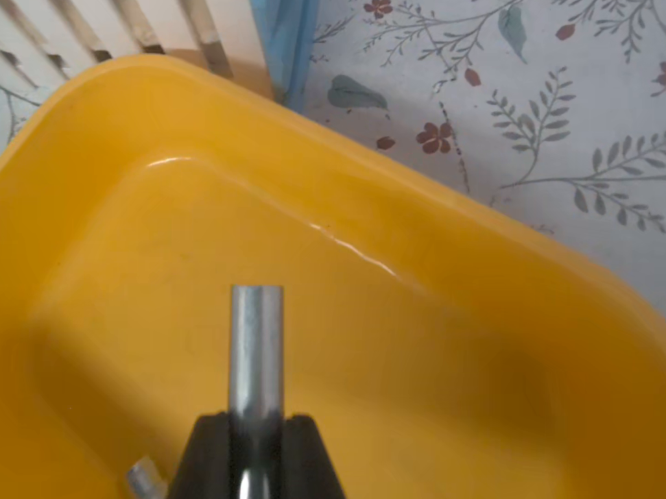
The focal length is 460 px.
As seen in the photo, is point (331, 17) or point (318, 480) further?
point (331, 17)

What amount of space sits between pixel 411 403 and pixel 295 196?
92mm

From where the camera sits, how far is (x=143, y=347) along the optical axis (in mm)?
207

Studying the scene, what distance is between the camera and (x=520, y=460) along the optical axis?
0.195 metres

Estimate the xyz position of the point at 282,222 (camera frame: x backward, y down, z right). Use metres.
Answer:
(-0.218, -0.013, -0.025)

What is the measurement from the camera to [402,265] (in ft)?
0.682

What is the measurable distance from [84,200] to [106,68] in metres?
0.067

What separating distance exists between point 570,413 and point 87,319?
20.3cm

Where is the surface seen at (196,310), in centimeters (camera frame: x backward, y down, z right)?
(-21.1, 2.6, -6.4)

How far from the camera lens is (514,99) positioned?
0.770ft

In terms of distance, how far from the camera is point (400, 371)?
20.3 cm

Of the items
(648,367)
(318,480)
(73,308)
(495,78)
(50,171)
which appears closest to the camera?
(318,480)

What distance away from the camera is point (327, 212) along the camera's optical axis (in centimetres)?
20.8

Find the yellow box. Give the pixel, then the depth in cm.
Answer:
(57,277), 21.2 cm

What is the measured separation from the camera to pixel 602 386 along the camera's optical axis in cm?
17.2

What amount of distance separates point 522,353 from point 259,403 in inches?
5.31

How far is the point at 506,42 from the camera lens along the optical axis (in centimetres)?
24.3

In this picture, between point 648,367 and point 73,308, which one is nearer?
point 648,367
